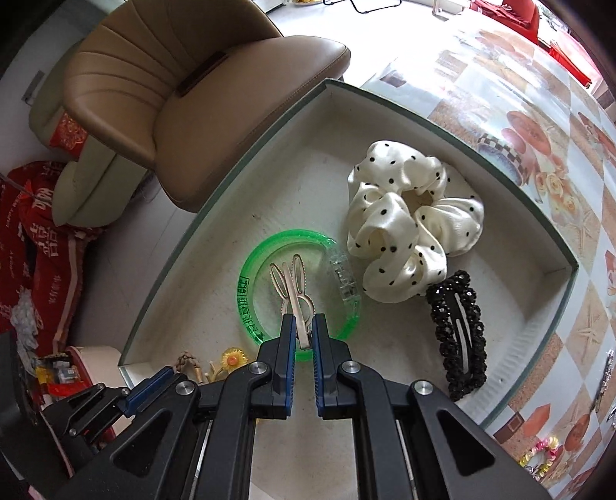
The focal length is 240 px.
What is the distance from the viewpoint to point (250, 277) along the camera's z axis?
0.147 metres

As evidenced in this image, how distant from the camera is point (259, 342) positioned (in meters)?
0.138

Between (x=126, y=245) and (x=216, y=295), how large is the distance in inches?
50.26

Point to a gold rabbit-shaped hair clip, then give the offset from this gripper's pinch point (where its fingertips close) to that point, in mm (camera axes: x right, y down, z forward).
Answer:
[291, 287], offset (-7, -22, 11)

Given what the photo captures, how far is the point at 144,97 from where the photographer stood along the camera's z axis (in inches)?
16.52

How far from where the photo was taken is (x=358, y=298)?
5.05 inches

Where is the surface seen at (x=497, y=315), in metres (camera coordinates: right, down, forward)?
(0.120, 0.032, 0.106)

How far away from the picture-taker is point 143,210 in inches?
41.16

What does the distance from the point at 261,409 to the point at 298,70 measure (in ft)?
1.624

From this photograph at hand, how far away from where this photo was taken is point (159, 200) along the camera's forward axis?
3.332 feet

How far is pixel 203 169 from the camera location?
1.180 ft

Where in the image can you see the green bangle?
[246, 296]

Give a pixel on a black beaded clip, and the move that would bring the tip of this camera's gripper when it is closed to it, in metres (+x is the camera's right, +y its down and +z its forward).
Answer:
[462, 330], offset (0.082, -0.001, -0.030)

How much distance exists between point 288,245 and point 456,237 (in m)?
0.097

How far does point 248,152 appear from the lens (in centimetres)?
13.6

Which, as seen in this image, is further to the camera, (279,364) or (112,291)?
(112,291)

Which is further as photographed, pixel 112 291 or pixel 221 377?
pixel 112 291

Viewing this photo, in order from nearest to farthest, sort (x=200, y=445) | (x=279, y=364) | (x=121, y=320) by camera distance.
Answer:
1. (x=200, y=445)
2. (x=279, y=364)
3. (x=121, y=320)

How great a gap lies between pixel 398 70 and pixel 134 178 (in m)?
1.224

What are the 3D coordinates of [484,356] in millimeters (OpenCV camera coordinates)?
(104, 54, 97)

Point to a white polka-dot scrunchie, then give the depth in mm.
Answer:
[404, 215], 77 mm
